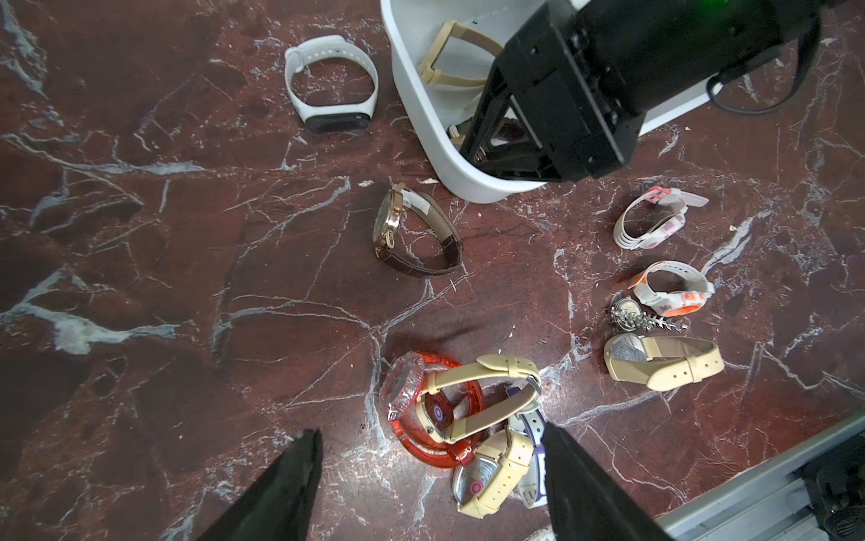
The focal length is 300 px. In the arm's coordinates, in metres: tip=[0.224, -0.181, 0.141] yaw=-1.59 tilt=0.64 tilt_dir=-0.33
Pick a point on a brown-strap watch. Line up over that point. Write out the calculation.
Brown-strap watch: at (401, 198)
Going straight down, the gripper lands at: (396, 374)
Error right in the image ≈ 0.001 m
Error up in the image ≈ 0.107 m
Image right, in the arm's axes = (cos(yaw), sin(yaw)) = (cos(-1.59), sin(-1.59)) = (-0.019, -1.000)
Image up, in the arm's axes = (-sin(yaw), cos(yaw)) = (1.000, -0.019)
Move = error right × image right + error up × image up = 0.001 × (-0.019, -1.000) + 0.107 × (1.000, -0.019) = (0.107, -0.003) m
New position = tip + move = (0.224, -0.181) + (0.107, -0.003) = (0.331, -0.184) m
Length of the move = √(0.107² + (-0.003)²) = 0.107 m
Lined up before the move (within 0.02 m)? 0.107 ≥ 0.02, so no
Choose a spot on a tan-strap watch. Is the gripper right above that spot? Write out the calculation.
Tan-strap watch: at (484, 481)
Going straight down, the gripper lands at: (396, 374)
Error right in the image ≈ 0.061 m
Error up in the image ≈ -0.069 m
Image right, in the arm's axes = (cos(yaw), sin(yaw)) = (cos(-1.59), sin(-1.59)) = (-0.019, -1.000)
Image up, in the arm's axes = (-sin(yaw), cos(yaw)) = (1.000, -0.019)
Move = error right × image right + error up × image up = 0.061 × (-0.019, -1.000) + (-0.069) × (1.000, -0.019) = (-0.070, -0.060) m
New position = tip + move = (0.224, -0.181) + (-0.070, -0.060) = (0.154, -0.241) m
Length of the move = √((-0.070)² + (-0.060)²) = 0.092 m
Lined up (within 0.02 m)? 0.092 ≥ 0.02, so no
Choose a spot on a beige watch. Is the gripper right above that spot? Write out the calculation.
Beige watch: at (662, 363)
Going straight down, the gripper lands at: (396, 374)
Error right in the image ≈ 0.179 m
Error up in the image ≈ 0.004 m
Image right, in the arm's axes = (cos(yaw), sin(yaw)) = (cos(-1.59), sin(-1.59)) = (-0.019, -1.000)
Image up, in the arm's axes = (-sin(yaw), cos(yaw)) = (1.000, -0.019)
Move = error right × image right + error up × image up = 0.179 × (-0.019, -1.000) + 0.004 × (1.000, -0.019) = (0.001, -0.179) m
New position = tip + move = (0.224, -0.181) + (0.001, -0.179) = (0.225, -0.360) m
Length of the move = √(0.001² + (-0.179)²) = 0.179 m
Lined up (within 0.02 m)? 0.179 ≥ 0.02, so no
